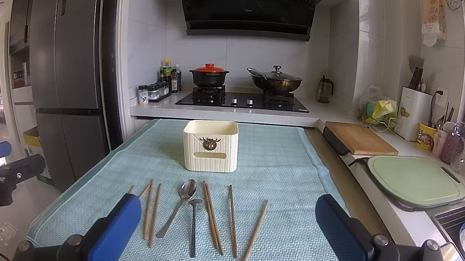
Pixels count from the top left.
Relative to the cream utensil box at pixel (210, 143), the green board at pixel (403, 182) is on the right in the image.
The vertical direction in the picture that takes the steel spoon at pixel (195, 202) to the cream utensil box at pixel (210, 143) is up.
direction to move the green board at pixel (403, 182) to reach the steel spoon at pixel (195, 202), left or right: left
